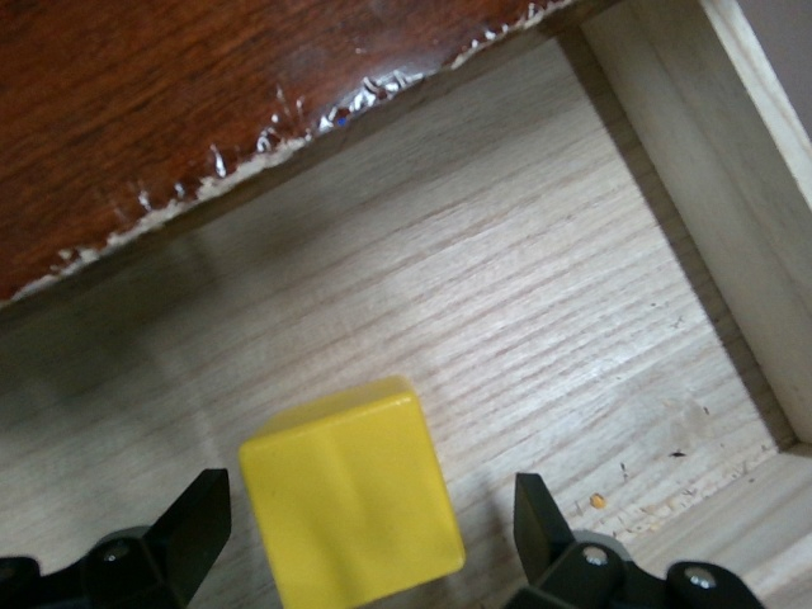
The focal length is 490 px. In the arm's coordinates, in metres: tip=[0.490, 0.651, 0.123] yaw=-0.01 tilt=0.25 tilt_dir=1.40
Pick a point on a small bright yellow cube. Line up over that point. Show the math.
Small bright yellow cube: pixel (343, 475)
Spot straight below the gripper: (376, 485)
Gap right in the image ≈ -0.008 m
Gap up in the image ≈ 0.011 m
Image right, in the arm's axes = (cos(yaw), sin(yaw)) = (cos(-0.01), sin(-0.01)) = (1.000, -0.010)
Image up, in the arm's axes = (-sin(yaw), cos(yaw)) = (0.010, 1.000)
Move = gap right × image right + gap up × image up = -0.008 × (1.000, -0.010) + 0.011 × (0.010, 1.000) = (-0.008, 0.011) m
Goal = tip + move = (0.490, 0.651) + (-0.008, 0.011) = (0.482, 0.662) m
Distance to move = √((-0.008)² + 0.011²) = 0.014 m
Lined up already (within 0.02 m)? 0.014 < 0.02, so yes
